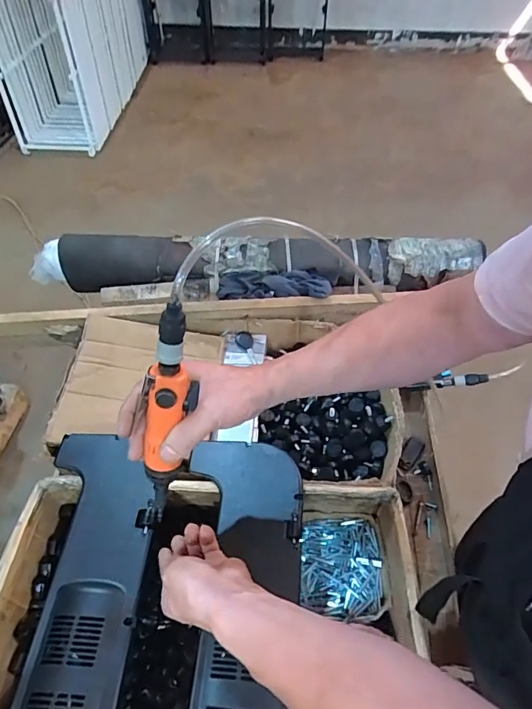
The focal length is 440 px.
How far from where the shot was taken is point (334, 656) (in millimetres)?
354

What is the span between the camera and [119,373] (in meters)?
0.794

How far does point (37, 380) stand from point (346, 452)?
4.746 ft

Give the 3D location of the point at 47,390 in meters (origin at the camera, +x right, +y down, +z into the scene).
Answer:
(-0.858, 0.143, 1.725)

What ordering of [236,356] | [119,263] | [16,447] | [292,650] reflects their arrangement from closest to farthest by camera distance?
[292,650], [236,356], [119,263], [16,447]

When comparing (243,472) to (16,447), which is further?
(16,447)

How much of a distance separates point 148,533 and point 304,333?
18.56 inches

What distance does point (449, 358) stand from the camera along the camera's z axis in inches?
18.72

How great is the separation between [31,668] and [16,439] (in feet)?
4.207

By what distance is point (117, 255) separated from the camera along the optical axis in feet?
3.098

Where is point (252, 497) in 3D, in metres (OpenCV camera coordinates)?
(-0.019, 0.195, 0.598)

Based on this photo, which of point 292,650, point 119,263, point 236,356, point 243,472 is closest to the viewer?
point 292,650

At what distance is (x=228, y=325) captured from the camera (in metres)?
0.872

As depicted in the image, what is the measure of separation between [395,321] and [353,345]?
5.2cm

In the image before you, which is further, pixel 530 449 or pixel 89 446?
pixel 89 446

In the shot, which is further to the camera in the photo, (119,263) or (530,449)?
(119,263)

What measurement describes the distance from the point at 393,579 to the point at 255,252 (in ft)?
2.078

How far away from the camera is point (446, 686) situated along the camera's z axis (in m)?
0.317

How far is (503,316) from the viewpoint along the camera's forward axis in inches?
15.33

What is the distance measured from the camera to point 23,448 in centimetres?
157.2

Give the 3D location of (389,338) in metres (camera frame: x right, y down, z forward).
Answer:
(0.134, -0.018, 0.475)

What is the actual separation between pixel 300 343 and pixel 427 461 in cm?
33.7

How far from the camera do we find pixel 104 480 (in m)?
0.620
